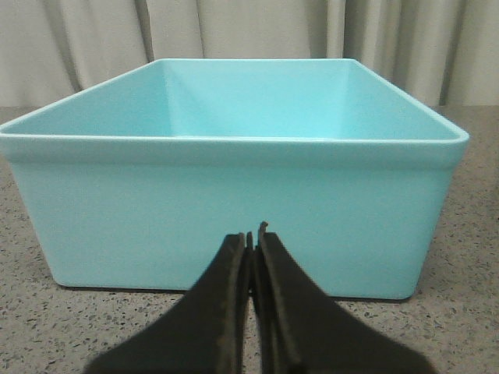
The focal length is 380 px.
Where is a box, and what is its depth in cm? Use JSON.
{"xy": [172, 156], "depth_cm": 18.6}
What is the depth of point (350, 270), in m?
0.21
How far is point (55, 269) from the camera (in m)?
0.23
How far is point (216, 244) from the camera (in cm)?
21.0
